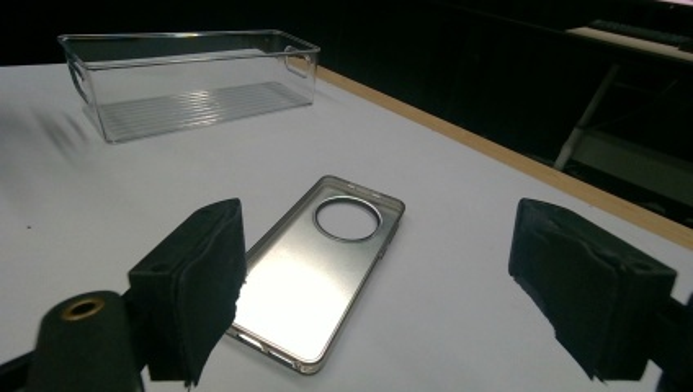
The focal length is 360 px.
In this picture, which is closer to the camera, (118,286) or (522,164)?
(118,286)

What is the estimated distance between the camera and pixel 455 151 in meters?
0.428

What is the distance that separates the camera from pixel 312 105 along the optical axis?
0.481 m

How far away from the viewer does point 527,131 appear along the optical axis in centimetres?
181.2

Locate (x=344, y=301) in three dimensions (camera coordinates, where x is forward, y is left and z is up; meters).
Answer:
(0.225, 0.000, -0.066)

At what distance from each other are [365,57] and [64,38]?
51.95 inches

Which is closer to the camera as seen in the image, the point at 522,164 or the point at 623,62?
the point at 522,164

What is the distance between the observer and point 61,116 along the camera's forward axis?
0.364 metres

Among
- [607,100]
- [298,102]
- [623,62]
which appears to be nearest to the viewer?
[298,102]

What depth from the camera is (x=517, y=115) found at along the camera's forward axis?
1766 millimetres

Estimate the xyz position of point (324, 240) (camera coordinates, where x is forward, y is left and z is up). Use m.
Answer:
(0.267, 0.015, -0.033)

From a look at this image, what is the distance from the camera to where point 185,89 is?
1.180ft

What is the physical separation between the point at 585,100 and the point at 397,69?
0.819 meters

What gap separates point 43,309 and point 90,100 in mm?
209

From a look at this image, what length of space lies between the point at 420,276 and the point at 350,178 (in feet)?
0.419

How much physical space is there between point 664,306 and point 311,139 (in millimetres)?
360

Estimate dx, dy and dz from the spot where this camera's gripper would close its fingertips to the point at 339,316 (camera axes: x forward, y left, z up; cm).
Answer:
(10.3, 1.2, -6.4)

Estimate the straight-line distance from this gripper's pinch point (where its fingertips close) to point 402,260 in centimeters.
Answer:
15.9

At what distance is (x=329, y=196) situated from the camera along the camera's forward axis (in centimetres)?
31.5

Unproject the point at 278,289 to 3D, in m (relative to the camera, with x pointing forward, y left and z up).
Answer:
(0.224, 0.042, -0.059)

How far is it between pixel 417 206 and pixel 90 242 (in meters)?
0.252

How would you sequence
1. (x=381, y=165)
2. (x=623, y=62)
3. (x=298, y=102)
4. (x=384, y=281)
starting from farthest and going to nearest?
(x=623, y=62), (x=298, y=102), (x=381, y=165), (x=384, y=281)

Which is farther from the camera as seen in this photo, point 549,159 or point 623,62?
point 549,159

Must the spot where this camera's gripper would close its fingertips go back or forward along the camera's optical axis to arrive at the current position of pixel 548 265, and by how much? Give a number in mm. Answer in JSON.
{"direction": "back", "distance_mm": 31}

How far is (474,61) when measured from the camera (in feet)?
4.635

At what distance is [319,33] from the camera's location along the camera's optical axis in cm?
137.7

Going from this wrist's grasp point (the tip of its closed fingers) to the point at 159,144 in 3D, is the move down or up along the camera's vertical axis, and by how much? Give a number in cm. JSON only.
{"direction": "up", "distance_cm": 6.0}
